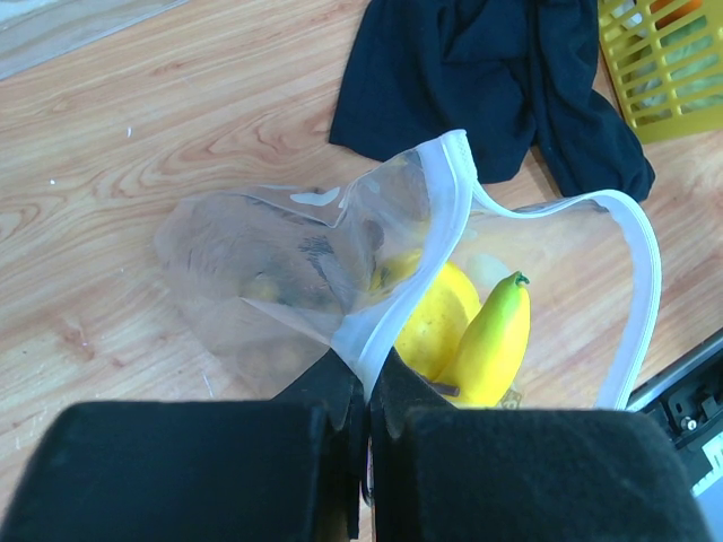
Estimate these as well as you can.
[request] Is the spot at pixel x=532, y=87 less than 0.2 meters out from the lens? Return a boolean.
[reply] False
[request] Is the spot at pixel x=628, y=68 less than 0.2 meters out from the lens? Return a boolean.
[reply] False
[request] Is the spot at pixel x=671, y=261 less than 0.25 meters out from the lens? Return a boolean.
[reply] False
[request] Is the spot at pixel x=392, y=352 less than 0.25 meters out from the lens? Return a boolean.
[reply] True
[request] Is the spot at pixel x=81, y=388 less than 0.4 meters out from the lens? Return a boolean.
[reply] True
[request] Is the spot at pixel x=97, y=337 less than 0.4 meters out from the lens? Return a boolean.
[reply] True
